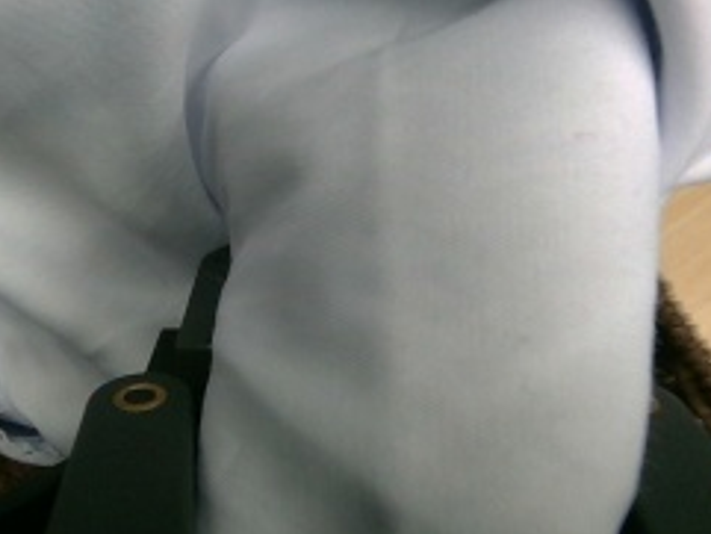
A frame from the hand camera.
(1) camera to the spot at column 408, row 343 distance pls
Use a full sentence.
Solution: From where the picture was taken, the spot at column 408, row 343 is about 65 millimetres away.
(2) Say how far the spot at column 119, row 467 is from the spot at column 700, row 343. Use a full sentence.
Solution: A straight line from the spot at column 119, row 467 to the spot at column 700, row 343 would be 148 millimetres long.
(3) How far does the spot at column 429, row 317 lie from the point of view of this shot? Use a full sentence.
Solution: The spot at column 429, row 317 appears at a camera distance of 65 millimetres.
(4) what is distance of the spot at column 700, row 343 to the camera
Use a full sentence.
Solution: The estimated depth of the spot at column 700, row 343 from the camera is 164 millimetres.
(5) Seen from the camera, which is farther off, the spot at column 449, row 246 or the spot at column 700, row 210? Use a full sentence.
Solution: Of the spot at column 449, row 246 and the spot at column 700, row 210, the camera is farther from the spot at column 700, row 210.
